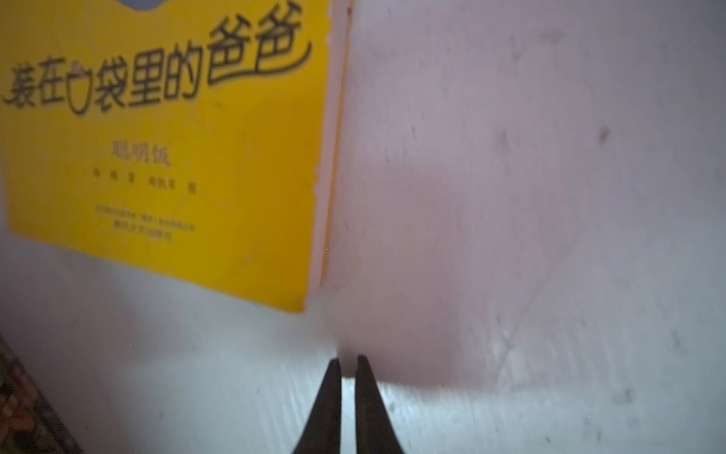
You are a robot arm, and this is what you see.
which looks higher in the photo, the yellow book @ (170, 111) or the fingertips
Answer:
In the photo, the yellow book @ (170, 111) appears higher than the fingertips.
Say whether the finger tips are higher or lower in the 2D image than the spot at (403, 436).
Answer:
The finger tips are higher in the 2D image.
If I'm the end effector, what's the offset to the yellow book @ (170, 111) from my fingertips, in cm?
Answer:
To get to the yellow book @ (170, 111): 6.0 centimetres left, 8.2 centimetres up and 2.7 centimetres forward.
